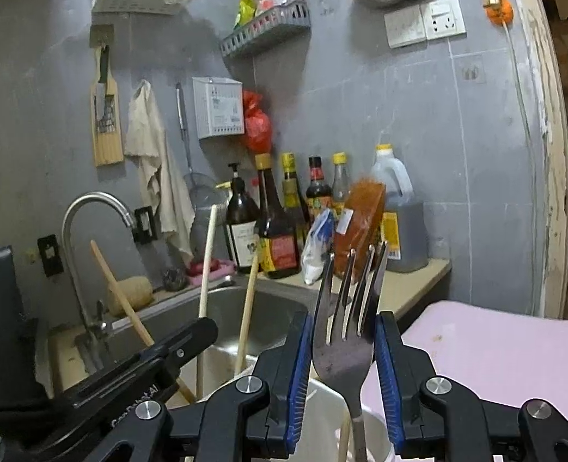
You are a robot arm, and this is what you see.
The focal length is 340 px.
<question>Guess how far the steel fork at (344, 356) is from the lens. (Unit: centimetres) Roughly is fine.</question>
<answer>12 cm.</answer>
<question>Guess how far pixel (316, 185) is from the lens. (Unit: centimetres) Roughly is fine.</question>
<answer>79 cm.</answer>
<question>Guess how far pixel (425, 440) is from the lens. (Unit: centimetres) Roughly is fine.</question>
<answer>6 cm.</answer>
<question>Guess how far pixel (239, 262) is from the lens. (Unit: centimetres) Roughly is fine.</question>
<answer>80 cm.</answer>
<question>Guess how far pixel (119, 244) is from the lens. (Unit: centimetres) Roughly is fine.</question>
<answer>71 cm.</answer>
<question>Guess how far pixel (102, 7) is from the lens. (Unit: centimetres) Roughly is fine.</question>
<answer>58 cm.</answer>
